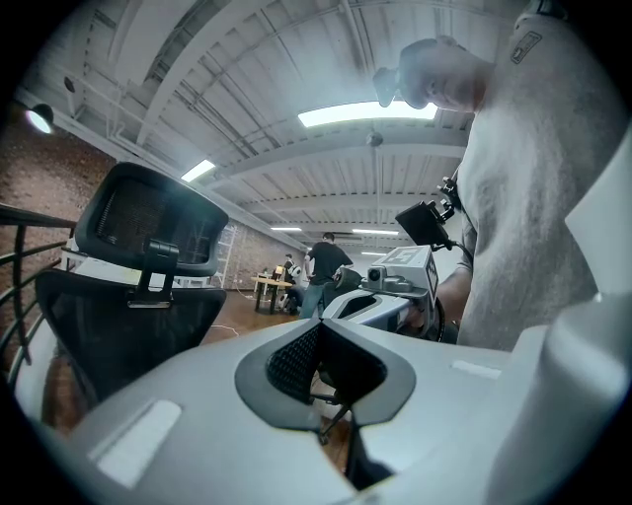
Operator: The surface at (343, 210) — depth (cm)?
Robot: 426.9
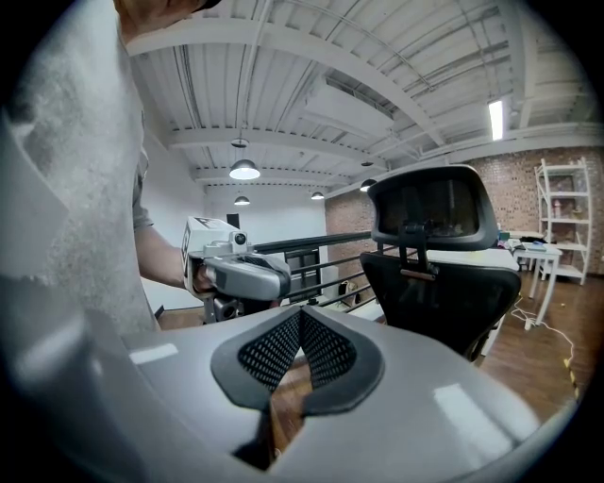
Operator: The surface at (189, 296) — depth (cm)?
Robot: 307.4
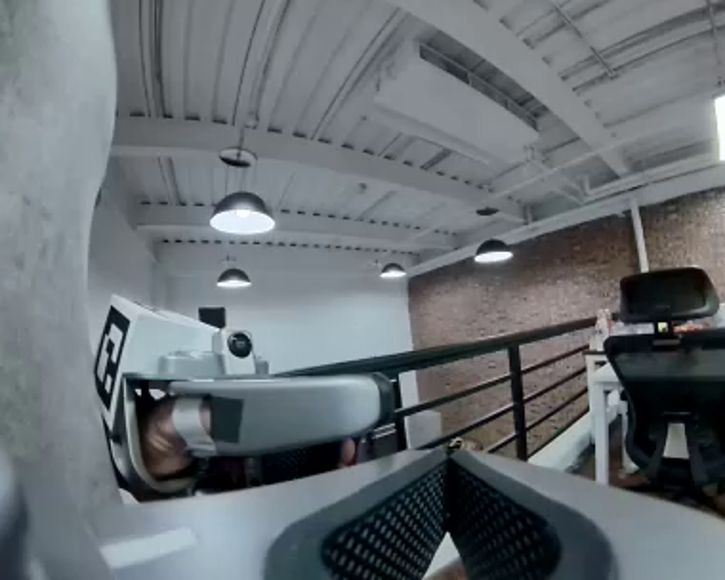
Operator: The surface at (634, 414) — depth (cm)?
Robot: 74.7
